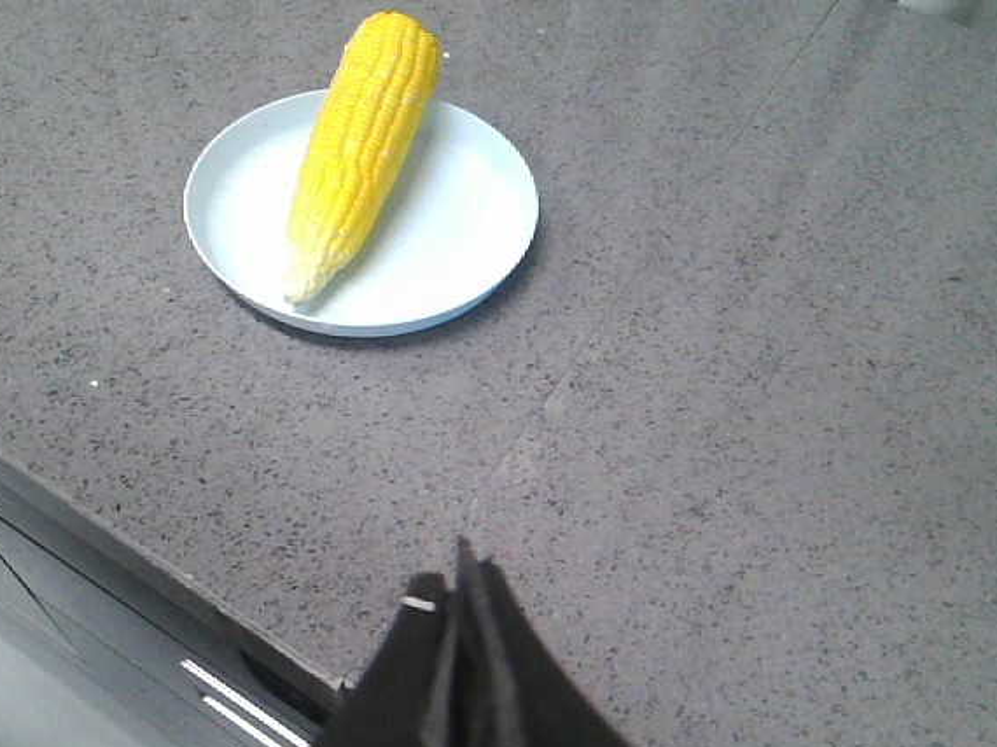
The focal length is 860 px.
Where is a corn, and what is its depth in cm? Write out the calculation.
Pixel: (385, 79)
Opposite edges: (310, 143), (394, 177)
Size in pixels = √((394 - 310)² + (177 - 143)²) = 91 px
Real size ≈ 4.5 cm
Depth = focal length × real size / size in pixels = 860 × 4.5 / 91 = 42.5 cm
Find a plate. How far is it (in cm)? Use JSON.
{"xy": [459, 217], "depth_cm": 47.1}
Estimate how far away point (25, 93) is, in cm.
51.8
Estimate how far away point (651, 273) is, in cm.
45.7
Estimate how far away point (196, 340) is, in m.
0.414
